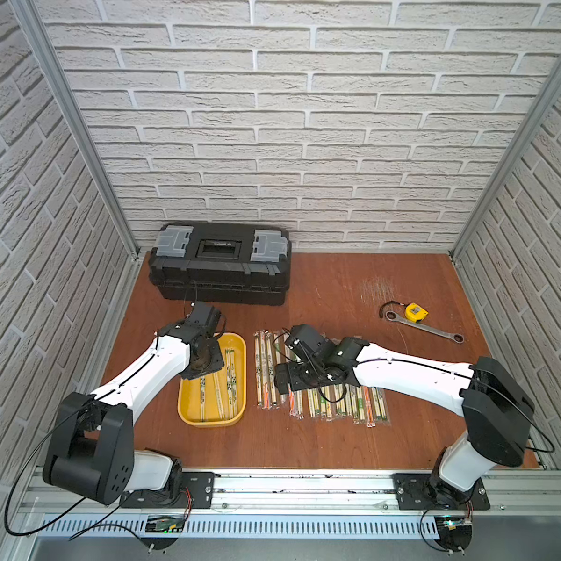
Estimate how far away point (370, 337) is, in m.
1.012
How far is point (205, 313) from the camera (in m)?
0.713
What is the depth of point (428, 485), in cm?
75.0
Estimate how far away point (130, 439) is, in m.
0.446
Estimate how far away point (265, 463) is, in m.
0.799
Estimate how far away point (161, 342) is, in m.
0.596
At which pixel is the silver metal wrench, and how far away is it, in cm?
(393, 316), 105.3 cm
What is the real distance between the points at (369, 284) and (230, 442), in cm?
65.5
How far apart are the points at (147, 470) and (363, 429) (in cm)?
51.8
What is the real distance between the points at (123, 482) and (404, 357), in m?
0.449
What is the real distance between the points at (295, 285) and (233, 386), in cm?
39.8
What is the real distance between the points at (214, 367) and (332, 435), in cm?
33.7
